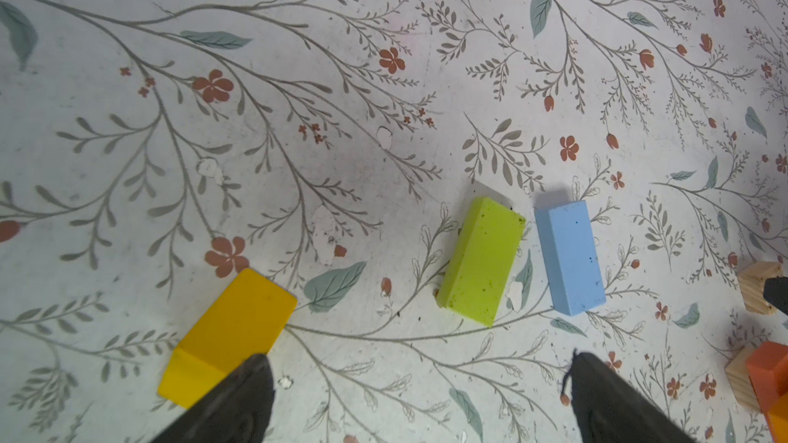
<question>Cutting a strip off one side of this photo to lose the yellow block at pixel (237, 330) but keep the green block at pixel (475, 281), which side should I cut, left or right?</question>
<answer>left</answer>
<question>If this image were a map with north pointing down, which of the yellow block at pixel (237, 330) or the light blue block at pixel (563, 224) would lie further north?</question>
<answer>the yellow block</answer>
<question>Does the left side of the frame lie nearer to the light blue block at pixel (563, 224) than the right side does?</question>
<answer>no</answer>
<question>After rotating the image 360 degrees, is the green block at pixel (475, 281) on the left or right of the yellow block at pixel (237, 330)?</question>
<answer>right</answer>
